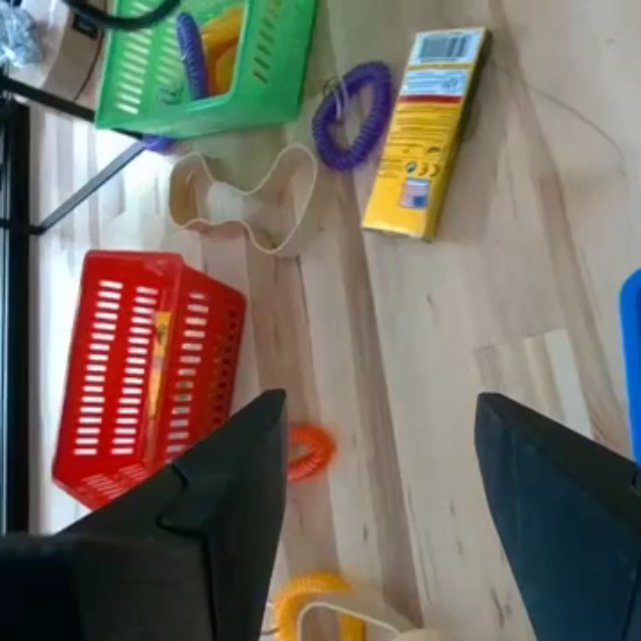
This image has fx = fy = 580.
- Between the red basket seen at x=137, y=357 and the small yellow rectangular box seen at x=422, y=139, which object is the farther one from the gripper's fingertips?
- The red basket
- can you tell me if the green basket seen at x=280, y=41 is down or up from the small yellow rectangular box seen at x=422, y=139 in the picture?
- Up
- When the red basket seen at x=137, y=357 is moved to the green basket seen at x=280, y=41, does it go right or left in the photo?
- Right
